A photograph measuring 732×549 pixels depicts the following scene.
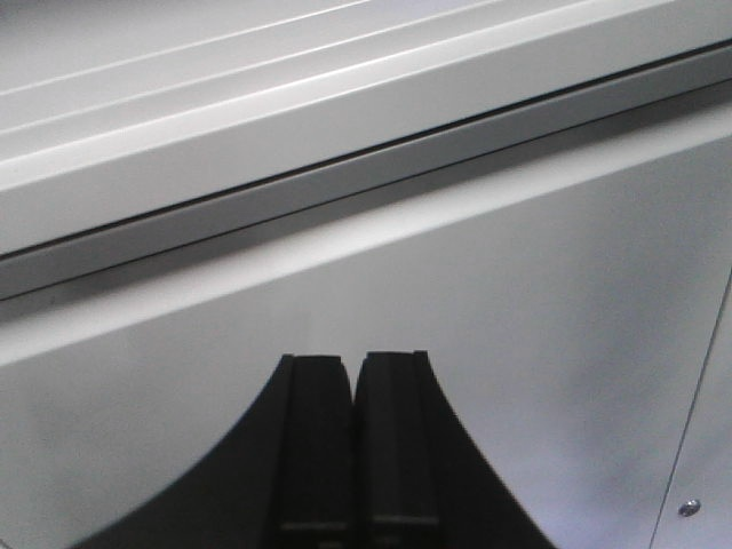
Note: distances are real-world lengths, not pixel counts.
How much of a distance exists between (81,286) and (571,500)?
14.82 inches

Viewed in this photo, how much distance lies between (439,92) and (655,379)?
0.266 metres

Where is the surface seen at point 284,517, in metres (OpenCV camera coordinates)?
(-0.009, 0.034, 0.071)

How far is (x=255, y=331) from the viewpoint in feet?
0.830

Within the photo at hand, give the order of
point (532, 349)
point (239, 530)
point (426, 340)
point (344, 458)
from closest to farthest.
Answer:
point (239, 530)
point (344, 458)
point (426, 340)
point (532, 349)

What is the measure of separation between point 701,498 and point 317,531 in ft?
1.806

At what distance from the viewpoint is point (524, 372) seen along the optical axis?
0.322 meters

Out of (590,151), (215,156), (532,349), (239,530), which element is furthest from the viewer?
(532,349)

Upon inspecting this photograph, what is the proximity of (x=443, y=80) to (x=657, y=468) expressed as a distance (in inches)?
15.02

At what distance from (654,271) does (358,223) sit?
0.171 metres

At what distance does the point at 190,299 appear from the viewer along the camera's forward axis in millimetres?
238

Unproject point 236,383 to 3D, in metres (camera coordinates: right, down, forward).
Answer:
(-0.055, 0.063, 0.266)

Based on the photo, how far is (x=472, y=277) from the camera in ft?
0.887

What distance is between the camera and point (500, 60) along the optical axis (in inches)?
8.24

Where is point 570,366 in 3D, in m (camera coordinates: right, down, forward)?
(0.127, 0.068, 0.331)

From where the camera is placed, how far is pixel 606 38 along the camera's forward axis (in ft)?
0.713

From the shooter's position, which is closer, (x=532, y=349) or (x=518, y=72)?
(x=518, y=72)

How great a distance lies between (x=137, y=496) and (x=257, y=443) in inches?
9.72

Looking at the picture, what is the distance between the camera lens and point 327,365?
0.359 ft

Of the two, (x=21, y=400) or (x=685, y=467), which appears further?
(x=685, y=467)

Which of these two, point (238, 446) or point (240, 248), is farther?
point (240, 248)

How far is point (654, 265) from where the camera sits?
0.994ft

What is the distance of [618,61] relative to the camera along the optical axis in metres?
0.224
